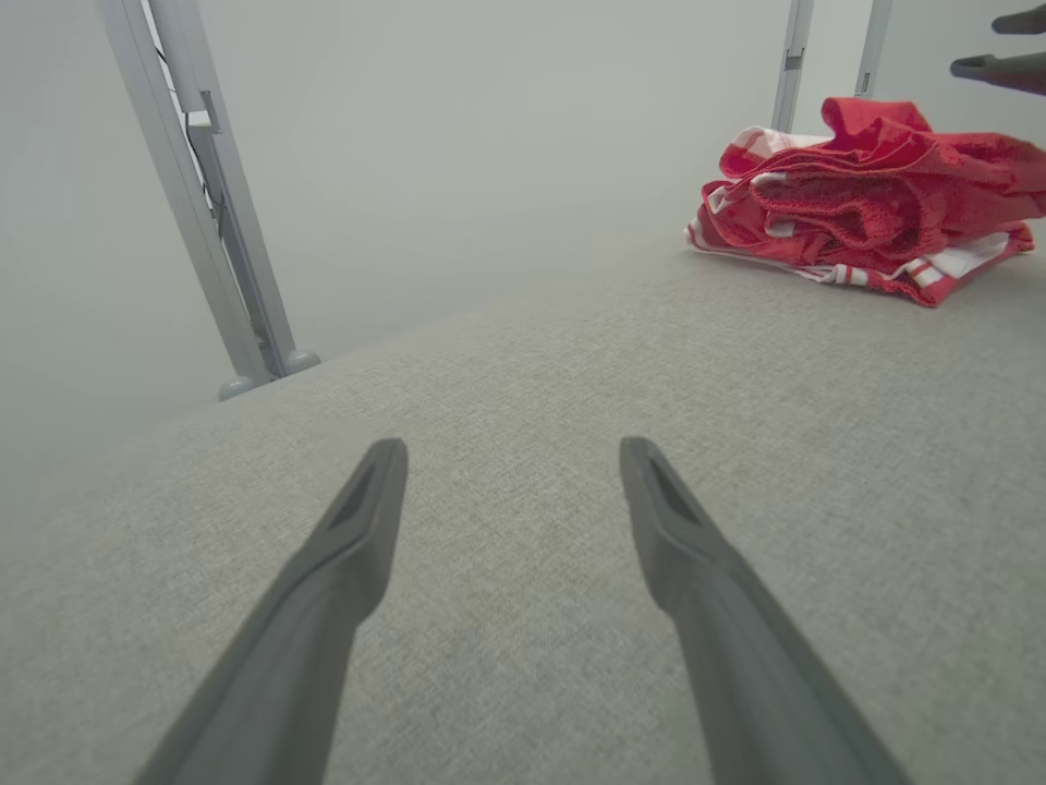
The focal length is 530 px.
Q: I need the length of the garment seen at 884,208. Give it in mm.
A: around 226 mm
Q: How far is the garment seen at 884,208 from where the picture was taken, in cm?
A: around 29.5 cm
